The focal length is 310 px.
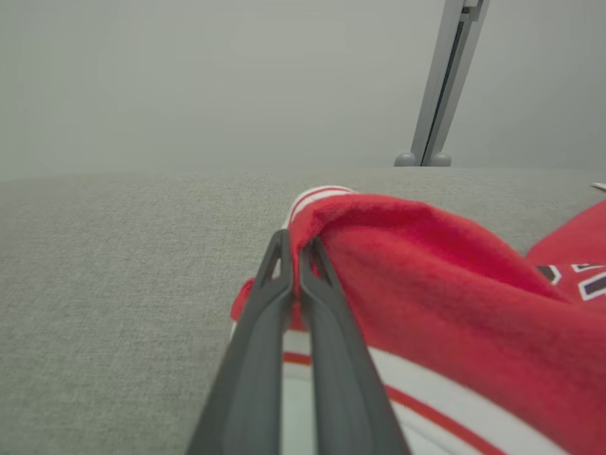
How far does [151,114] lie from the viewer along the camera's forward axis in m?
0.558

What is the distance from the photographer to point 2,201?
0.274m

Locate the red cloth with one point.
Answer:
(406, 252)

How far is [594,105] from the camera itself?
0.543m

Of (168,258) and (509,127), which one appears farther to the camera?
(509,127)

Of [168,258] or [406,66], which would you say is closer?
[168,258]

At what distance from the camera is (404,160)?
616 mm

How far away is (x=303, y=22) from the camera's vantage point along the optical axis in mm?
467

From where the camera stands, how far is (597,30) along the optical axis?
465mm

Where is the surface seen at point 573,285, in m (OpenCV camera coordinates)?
(0.133, 0.029, 0.148)

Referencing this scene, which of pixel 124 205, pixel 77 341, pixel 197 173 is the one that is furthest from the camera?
pixel 197 173

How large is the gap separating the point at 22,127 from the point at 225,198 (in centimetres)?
58.5

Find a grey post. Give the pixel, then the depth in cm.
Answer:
(443,81), 54.3 cm

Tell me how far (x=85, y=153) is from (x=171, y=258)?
563 mm

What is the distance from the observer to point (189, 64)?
0.504m

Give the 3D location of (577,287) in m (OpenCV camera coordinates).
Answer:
(0.135, 0.029, 0.147)

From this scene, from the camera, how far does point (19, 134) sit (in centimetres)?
57.9

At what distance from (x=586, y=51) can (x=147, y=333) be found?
0.739 metres

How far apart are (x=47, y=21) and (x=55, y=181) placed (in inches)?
13.91
